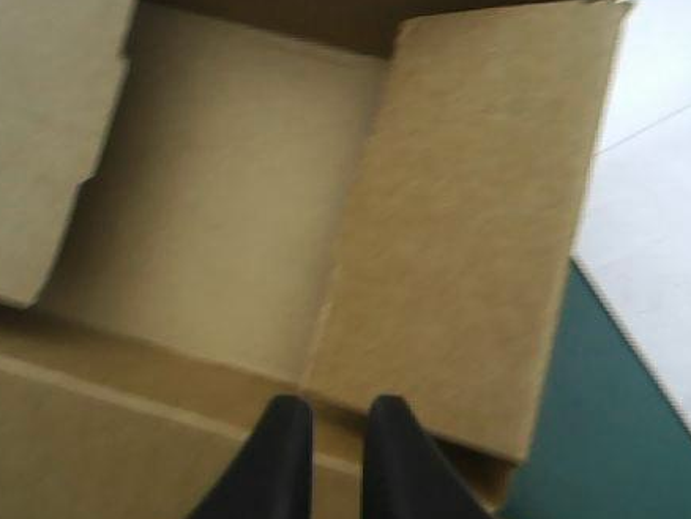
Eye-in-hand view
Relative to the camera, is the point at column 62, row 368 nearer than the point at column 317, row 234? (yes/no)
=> Yes
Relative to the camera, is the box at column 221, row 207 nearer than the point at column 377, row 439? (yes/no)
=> No
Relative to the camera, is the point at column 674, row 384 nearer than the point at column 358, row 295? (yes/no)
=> No
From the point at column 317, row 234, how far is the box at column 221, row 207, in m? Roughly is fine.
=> 0.05m
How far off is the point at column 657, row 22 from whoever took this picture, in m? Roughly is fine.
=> 0.40m
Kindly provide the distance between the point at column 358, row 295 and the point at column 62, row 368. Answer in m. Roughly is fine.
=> 0.11m
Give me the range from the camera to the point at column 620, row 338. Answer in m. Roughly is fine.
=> 0.37m
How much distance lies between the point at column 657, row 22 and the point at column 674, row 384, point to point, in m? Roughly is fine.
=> 0.18m
